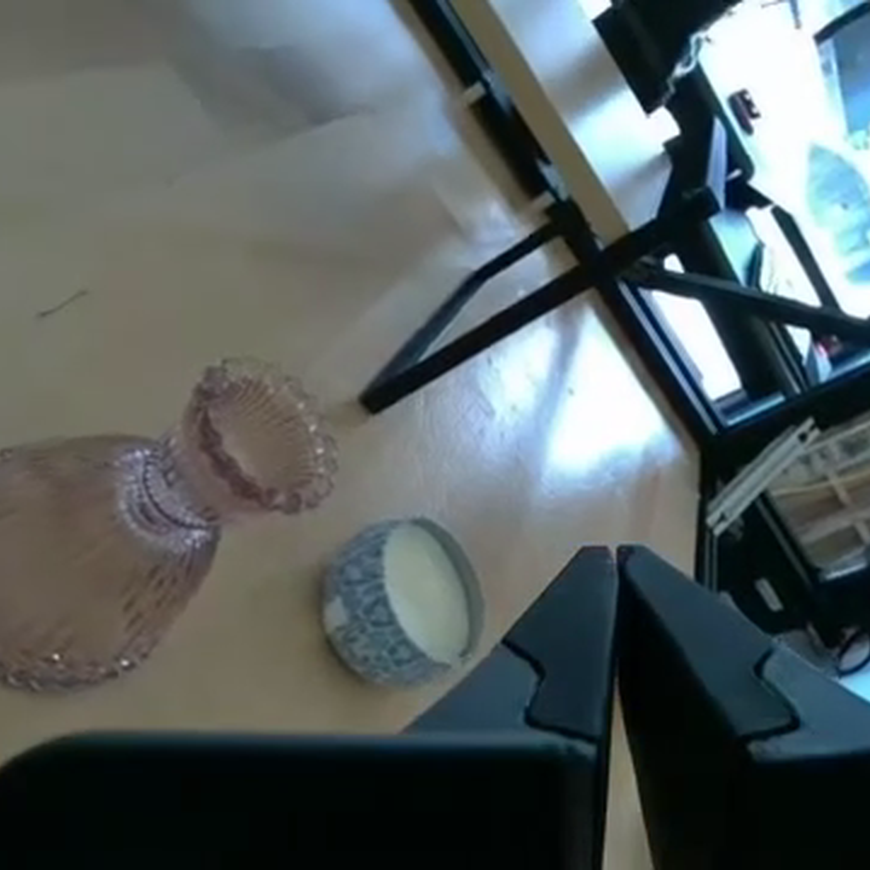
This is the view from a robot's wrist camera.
### Question for the scene: gripper goes 20 centimetres ahead in its facing direction — is the pink holder located at (x=71, y=544) still beyond it? (yes/no)
No.

### How far apart sideways are the gripper tips and the pink holder located at (x=71, y=544), and in what direction? No need to be exact. Say it as you would aloud.
Left twelve centimetres.

